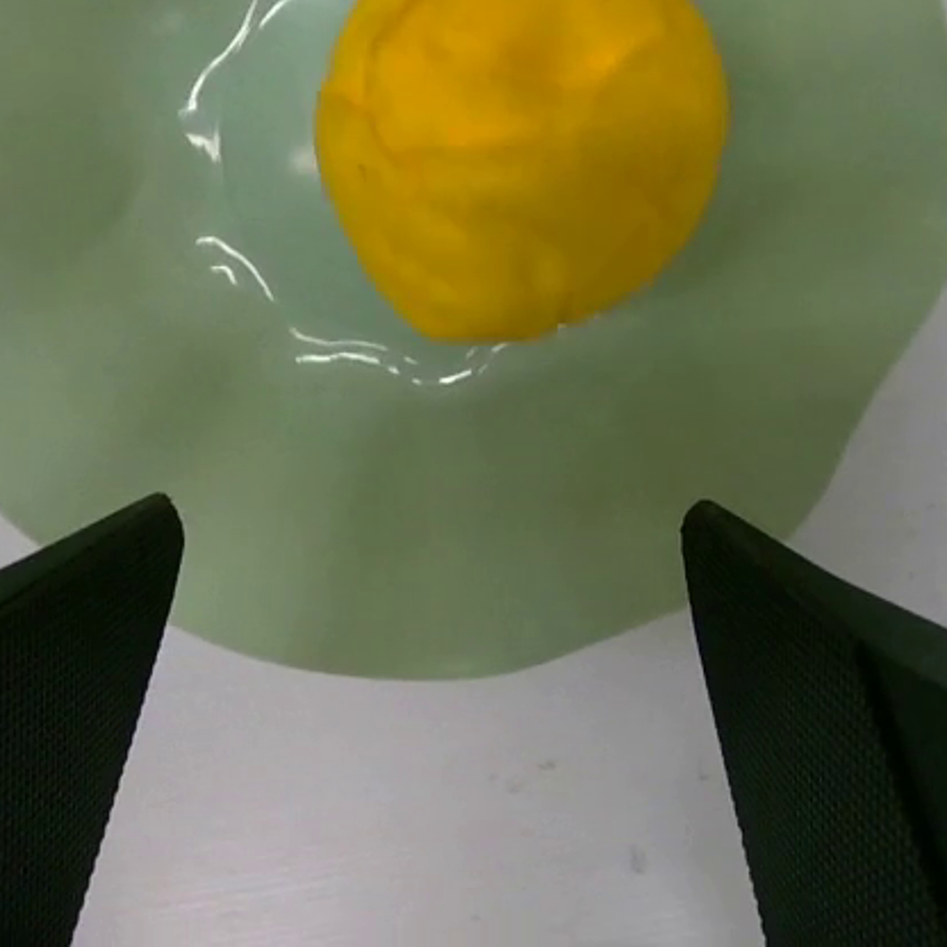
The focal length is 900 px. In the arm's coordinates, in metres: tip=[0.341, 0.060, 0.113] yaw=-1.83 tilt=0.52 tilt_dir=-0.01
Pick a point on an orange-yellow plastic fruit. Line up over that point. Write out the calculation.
Orange-yellow plastic fruit: pixel (524, 114)
Where the gripper would land: (491, 352)
Gap right in the image ≈ 0.011 m
Gap up in the image ≈ 0.062 m
Image right, in the arm's axes = (cos(yaw), sin(yaw)) = (cos(-1.83), sin(-1.83)) = (-0.256, -0.967)
Image up, in the arm's axes = (-sin(yaw), cos(yaw)) = (0.967, -0.256)
Move = gap right · image right + gap up · image up = 0.011 · (-0.256, -0.967) + 0.062 · (0.967, -0.256) = (0.057, -0.027) m
Target = tip + move = (0.341, 0.060) + (0.057, -0.027) = (0.398, 0.033) m
Length of the move = √(0.057² + (-0.027)²) = 0.063 m
Lined up before the move (within 0.02 m)? 0.063 ≥ 0.02, so no
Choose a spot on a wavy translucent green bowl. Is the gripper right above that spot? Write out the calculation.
Wavy translucent green bowl: pixel (37, 153)
Where the gripper would land: (491, 352)
Gap right in the image ≈ -0.100 m
Gap up in the image ≈ 0.051 m
Image right, in the arm's axes = (cos(yaw), sin(yaw)) = (cos(-1.83), sin(-1.83)) = (-0.256, -0.967)
Image up, in the arm's axes = (-sin(yaw), cos(yaw)) = (0.967, -0.256)
Move = gap right · image right + gap up · image up = -0.100 · (-0.256, -0.967) + 0.051 · (0.967, -0.256) = (0.075, 0.084) m
Target = tip + move = (0.341, 0.060) + (0.075, 0.084) = (0.416, 0.144) m
Length of the move = √(0.075² + 0.084²) = 0.113 m
Lined up (within 0.02 m)? 0.113 ≥ 0.02, so no
